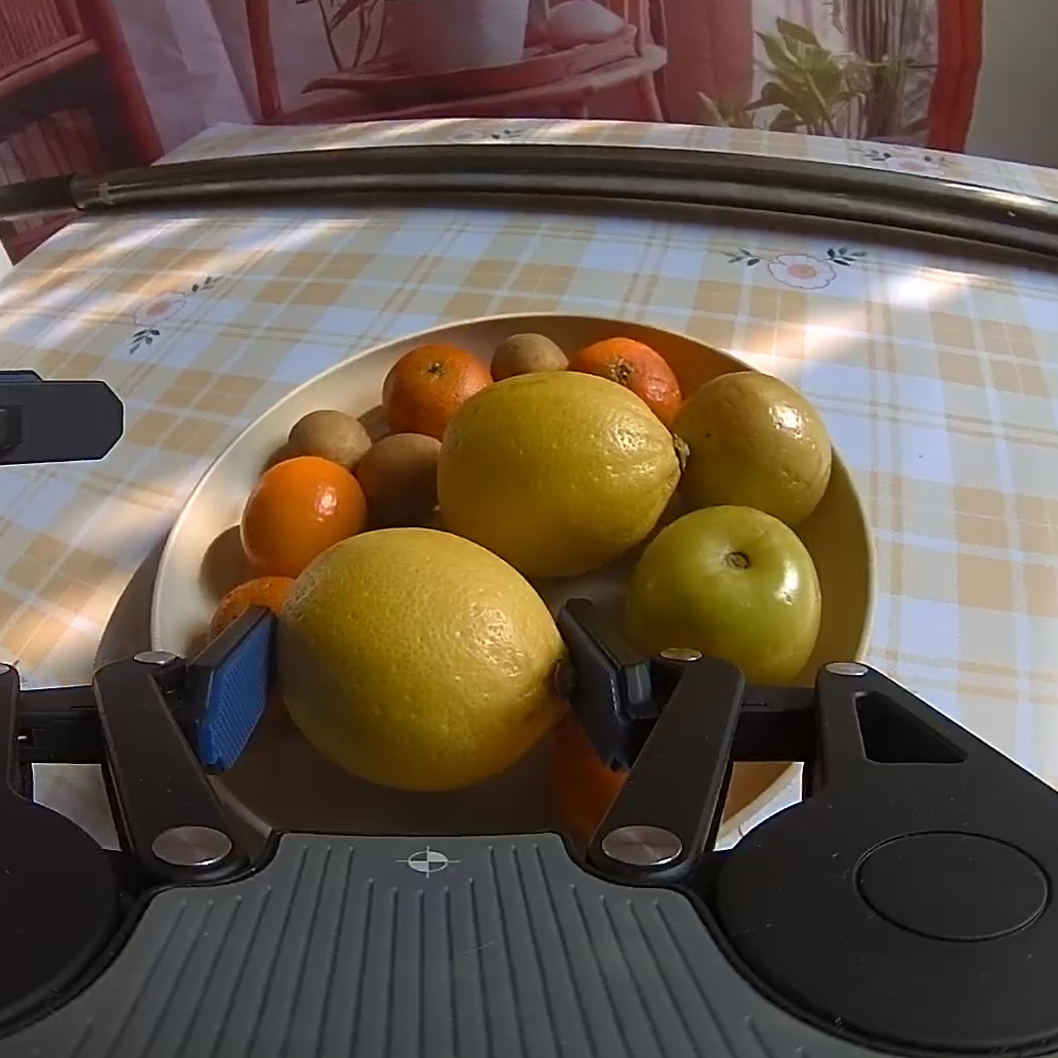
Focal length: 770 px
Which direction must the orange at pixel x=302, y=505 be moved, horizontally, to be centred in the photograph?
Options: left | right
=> right
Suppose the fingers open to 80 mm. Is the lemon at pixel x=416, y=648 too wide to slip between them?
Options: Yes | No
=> No
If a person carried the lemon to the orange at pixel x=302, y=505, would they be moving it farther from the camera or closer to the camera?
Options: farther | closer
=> farther
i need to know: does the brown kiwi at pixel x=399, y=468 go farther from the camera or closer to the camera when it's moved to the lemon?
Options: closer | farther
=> closer
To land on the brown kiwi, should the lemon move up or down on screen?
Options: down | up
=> up
